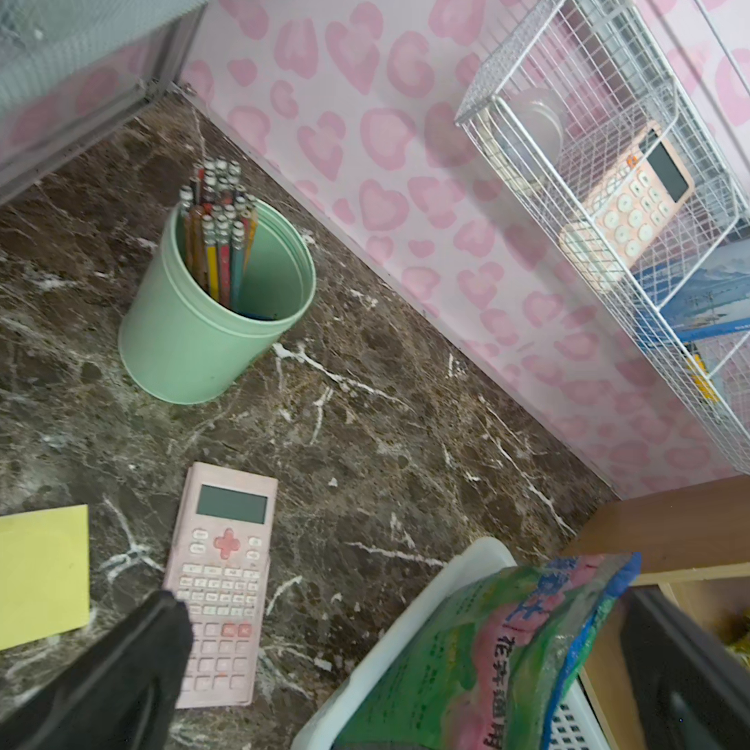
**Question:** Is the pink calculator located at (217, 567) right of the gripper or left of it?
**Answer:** Left

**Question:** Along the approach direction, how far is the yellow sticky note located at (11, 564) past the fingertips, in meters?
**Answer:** 0.146 m

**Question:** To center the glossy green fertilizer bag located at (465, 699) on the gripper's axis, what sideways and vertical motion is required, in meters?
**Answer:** Right 0.036 m, down 0.220 m

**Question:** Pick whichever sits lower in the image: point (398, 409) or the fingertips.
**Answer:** The fingertips

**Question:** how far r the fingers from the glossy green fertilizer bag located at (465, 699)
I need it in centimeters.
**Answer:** 24.5 cm

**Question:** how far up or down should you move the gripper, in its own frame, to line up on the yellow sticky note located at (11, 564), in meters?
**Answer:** Down 0.160 m

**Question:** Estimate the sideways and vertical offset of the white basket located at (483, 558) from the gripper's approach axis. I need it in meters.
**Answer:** Right 0.073 m, down 0.269 m

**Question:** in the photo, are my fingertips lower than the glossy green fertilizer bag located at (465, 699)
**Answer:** No

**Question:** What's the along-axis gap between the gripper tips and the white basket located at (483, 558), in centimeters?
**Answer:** 24.2 cm

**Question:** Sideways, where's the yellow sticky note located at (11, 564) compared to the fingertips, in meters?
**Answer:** Left 0.255 m

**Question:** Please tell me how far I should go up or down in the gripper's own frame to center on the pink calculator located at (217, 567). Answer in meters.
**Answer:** Down 0.219 m

